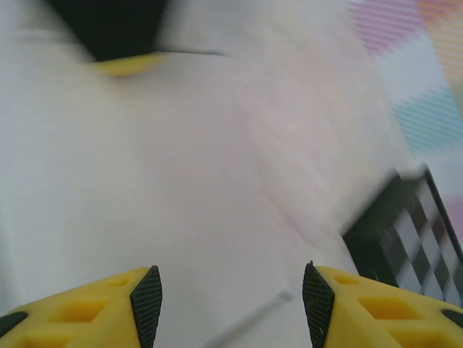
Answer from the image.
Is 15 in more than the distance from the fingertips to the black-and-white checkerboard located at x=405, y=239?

Yes.

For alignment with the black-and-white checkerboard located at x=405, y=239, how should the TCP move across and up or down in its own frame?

Right 7.6 in, then down 5.1 in.

